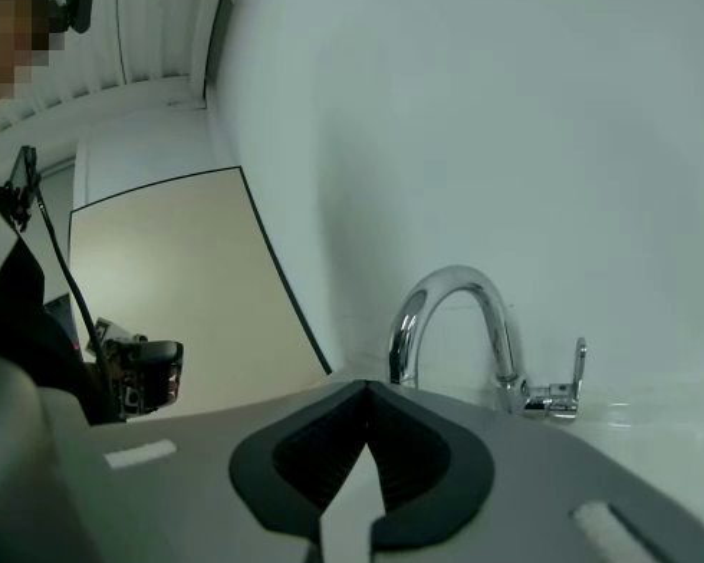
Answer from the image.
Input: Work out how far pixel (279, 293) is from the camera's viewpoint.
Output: 0.917 m
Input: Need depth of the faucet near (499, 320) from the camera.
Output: 0.195 m
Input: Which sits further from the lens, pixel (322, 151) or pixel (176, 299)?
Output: pixel (176, 299)
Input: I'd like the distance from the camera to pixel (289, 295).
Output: 0.935 m
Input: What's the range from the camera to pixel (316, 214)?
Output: 0.562 m
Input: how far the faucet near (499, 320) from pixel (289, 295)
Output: 0.853 m
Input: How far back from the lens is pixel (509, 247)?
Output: 0.227 m
